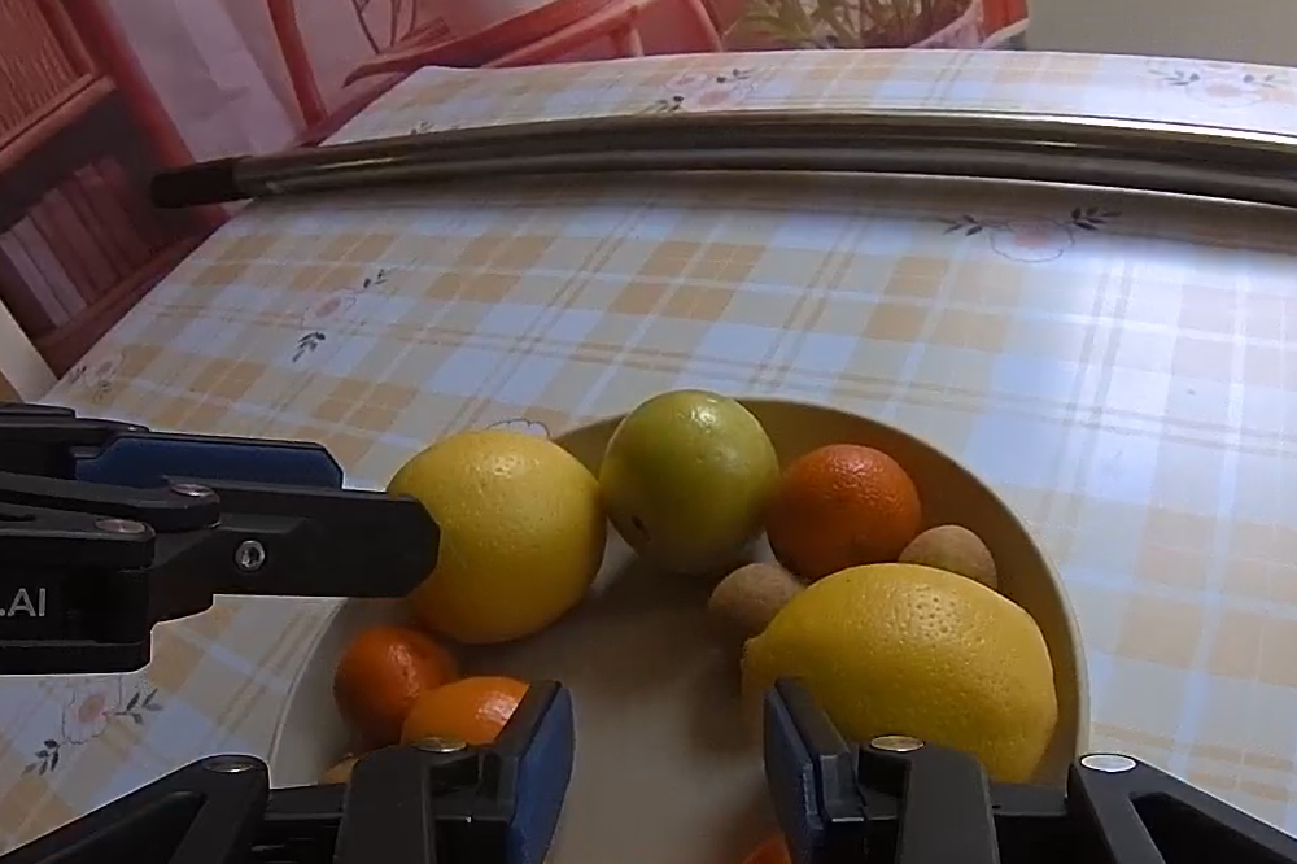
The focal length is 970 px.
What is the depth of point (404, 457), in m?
0.35
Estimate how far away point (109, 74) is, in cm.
64.7
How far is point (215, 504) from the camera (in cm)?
13.9
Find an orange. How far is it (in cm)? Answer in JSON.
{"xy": [842, 506], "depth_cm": 22.7}
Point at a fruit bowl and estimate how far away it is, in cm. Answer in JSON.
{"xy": [669, 793], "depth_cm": 21.9}
